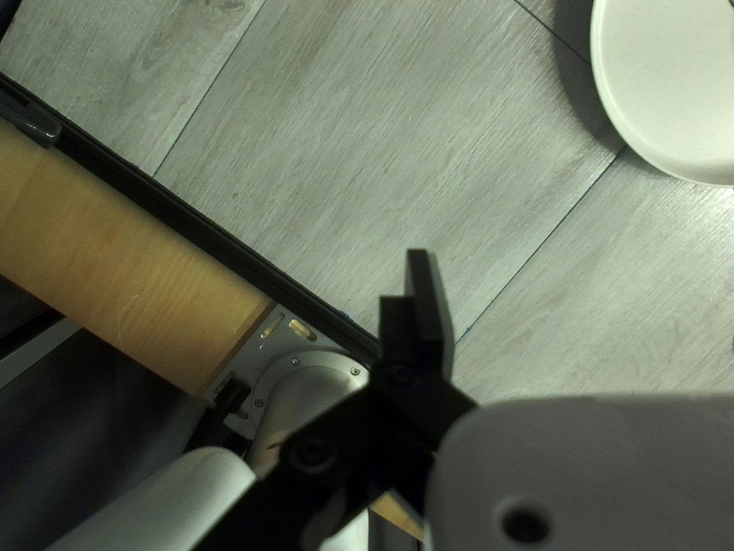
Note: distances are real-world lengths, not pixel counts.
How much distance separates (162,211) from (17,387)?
27.6 cm

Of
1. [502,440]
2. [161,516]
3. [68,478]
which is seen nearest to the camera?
[502,440]

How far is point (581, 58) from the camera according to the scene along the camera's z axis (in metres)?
0.445

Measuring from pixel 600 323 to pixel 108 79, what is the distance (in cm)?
47.6

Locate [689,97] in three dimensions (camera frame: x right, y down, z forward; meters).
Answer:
(0.266, -0.147, 0.451)

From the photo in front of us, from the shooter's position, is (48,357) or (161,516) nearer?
(161,516)

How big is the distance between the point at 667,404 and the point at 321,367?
0.395 m

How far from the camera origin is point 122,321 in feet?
1.544

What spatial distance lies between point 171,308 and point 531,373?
0.333 m

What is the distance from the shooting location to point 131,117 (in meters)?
0.456

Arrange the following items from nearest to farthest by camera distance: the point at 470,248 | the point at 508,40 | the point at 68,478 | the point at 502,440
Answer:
1. the point at 502,440
2. the point at 508,40
3. the point at 470,248
4. the point at 68,478

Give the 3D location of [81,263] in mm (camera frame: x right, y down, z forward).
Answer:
(-240, -10, 461)

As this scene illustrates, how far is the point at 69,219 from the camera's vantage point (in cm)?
45.6

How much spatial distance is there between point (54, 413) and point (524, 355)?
18.95 inches

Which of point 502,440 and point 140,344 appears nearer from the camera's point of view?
point 502,440

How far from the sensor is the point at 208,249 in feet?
1.488

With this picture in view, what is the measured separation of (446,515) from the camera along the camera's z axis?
0.070 meters

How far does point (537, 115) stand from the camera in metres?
0.459

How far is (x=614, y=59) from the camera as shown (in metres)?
0.443

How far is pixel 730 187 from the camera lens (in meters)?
0.455

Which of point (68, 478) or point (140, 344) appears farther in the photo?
point (68, 478)

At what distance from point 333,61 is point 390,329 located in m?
0.373

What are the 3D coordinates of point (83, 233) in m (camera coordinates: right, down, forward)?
(-0.236, -0.035, 0.457)
